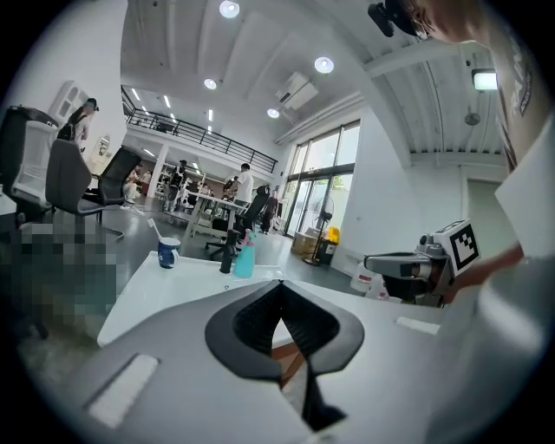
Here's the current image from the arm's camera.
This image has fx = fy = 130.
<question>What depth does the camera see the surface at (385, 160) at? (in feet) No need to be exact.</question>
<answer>7</answer>
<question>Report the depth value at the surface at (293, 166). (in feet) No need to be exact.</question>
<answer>19</answer>
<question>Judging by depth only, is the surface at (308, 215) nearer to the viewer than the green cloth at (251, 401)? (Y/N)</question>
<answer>Not in the image.</answer>
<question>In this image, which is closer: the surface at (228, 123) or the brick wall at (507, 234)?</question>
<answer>Not visible.</answer>
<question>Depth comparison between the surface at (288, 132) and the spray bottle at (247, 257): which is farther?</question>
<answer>surface at (288, 132)</answer>
